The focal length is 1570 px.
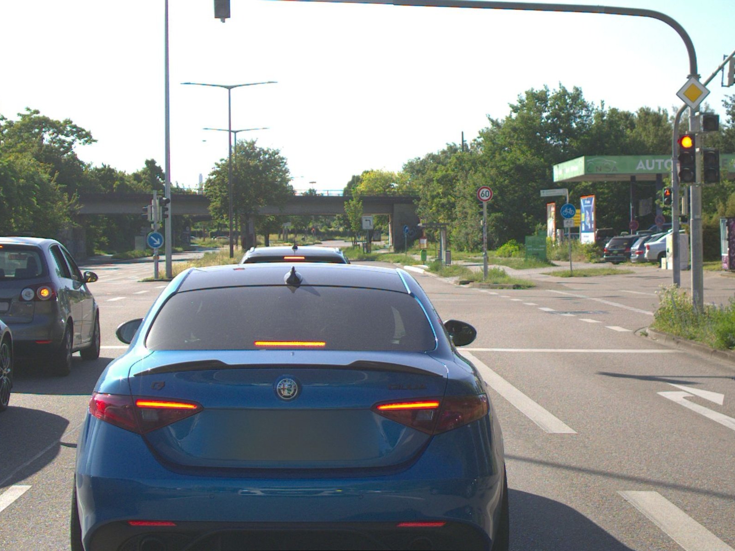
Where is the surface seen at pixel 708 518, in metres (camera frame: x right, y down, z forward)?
(1.94, 1.37, 9.00)

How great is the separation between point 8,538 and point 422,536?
2.83 metres

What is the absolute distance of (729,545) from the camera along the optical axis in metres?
8.11

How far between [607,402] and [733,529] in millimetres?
7037

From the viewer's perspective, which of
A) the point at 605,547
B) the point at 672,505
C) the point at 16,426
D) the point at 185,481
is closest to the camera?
the point at 185,481

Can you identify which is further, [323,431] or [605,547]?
[605,547]

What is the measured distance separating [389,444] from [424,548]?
1.38ft

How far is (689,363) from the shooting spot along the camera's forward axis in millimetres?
20722

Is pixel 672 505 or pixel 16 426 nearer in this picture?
pixel 672 505

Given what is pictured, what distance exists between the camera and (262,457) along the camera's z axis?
20.2 ft

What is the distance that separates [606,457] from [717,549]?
3.46 metres

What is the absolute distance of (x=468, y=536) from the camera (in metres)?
6.15

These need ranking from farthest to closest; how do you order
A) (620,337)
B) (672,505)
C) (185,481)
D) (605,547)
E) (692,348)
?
(620,337) > (692,348) > (672,505) > (605,547) > (185,481)

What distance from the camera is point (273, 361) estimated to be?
252 inches

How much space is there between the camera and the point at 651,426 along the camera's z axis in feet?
44.3

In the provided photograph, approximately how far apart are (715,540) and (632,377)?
10.4 metres

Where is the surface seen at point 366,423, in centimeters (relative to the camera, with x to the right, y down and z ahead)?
(-1, 58, 618)

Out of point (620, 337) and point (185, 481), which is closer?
point (185, 481)

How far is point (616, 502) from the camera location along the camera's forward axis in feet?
31.0

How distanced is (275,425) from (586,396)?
411 inches

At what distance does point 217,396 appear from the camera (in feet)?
20.1

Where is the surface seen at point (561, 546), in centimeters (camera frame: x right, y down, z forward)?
(98, 137, 802)

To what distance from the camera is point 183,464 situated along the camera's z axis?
6.15m
